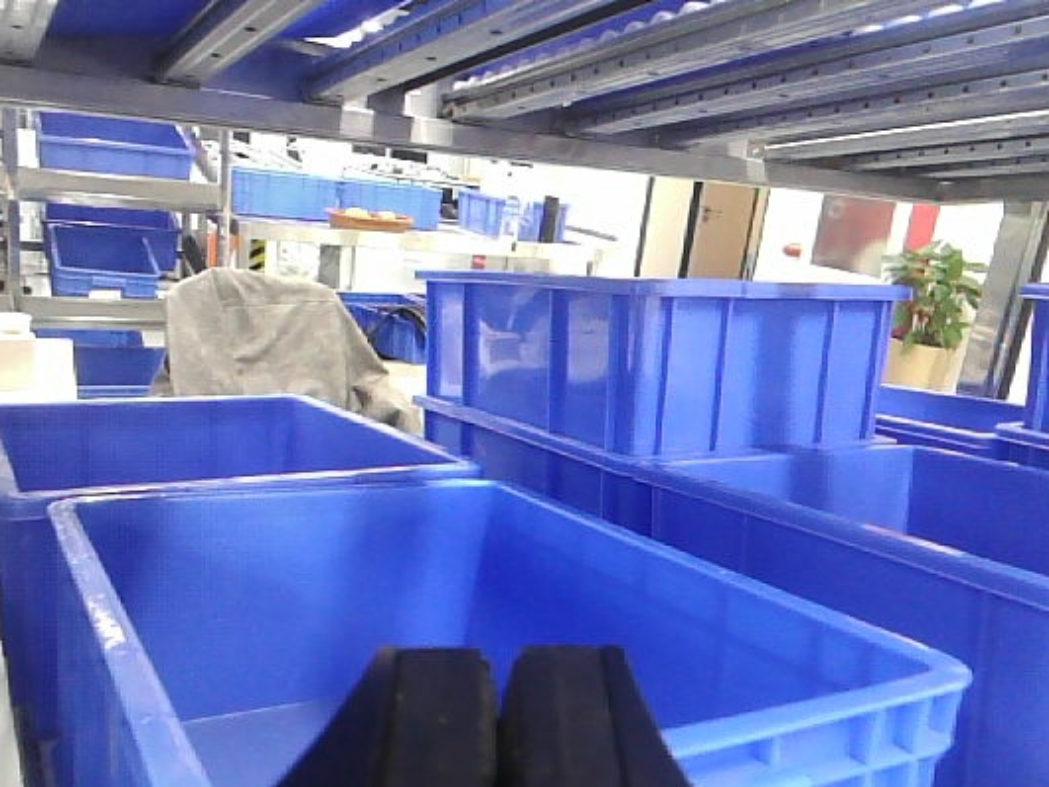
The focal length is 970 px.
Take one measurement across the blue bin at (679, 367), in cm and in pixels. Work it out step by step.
Actual span ≈ 47.2 cm
Endpoints: (428, 359), (880, 375)
Span in the image = √((880 − 428)² + (375 − 359)²) = 452 px
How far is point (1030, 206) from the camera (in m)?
1.330
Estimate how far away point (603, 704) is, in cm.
10.3
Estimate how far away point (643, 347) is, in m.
0.814
